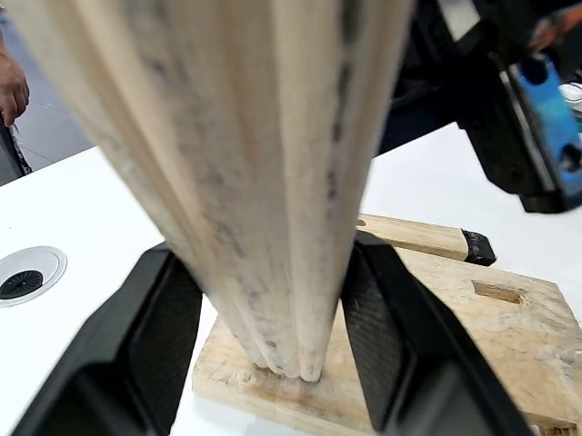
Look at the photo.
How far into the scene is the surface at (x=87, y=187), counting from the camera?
~11.4 inches

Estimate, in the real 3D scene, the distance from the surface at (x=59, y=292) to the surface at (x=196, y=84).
~9.0 inches

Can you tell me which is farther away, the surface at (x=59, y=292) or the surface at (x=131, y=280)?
the surface at (x=59, y=292)

